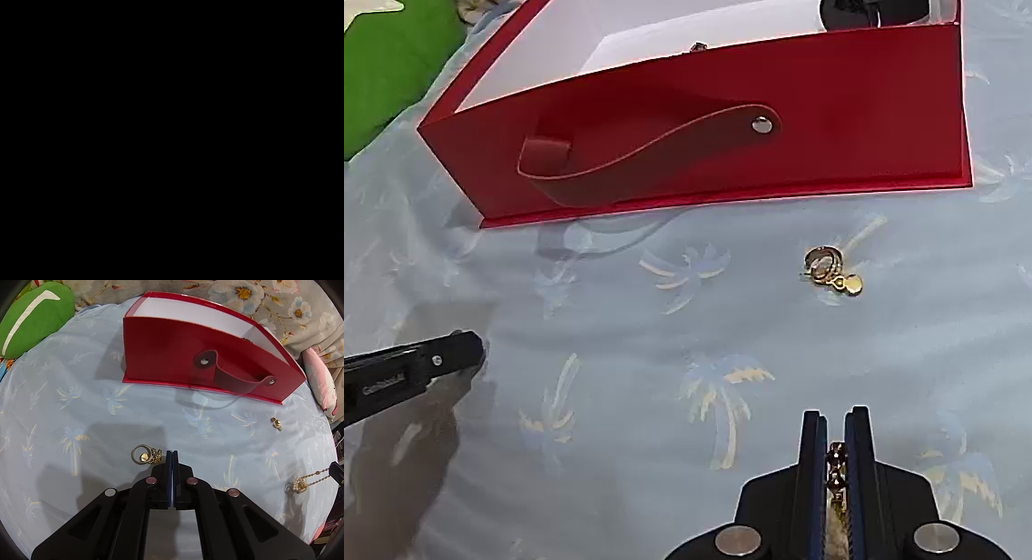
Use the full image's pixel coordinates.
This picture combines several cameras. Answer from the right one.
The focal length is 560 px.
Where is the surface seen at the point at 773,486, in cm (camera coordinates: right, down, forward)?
(1.4, 3.7, 9.5)

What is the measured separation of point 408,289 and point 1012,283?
0.392 meters

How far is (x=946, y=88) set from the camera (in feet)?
0.708

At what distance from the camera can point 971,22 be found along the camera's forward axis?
338 millimetres

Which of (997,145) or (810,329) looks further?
(997,145)

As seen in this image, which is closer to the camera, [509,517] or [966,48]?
[509,517]

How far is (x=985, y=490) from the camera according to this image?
0.167 m

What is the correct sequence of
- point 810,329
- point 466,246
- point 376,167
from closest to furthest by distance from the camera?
1. point 810,329
2. point 466,246
3. point 376,167

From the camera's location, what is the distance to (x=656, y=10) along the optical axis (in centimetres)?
48.0

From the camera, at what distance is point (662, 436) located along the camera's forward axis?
0.233 meters

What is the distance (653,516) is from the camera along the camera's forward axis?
0.697ft

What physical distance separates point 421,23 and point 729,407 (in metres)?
0.717

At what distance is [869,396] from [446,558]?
8.60 inches

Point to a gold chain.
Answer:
(836,481)

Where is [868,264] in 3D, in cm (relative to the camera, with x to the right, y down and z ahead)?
(8.1, -0.7, 24.5)

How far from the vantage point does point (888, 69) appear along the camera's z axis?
0.217m

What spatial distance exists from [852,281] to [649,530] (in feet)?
0.453

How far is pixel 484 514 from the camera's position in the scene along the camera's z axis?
0.800 feet
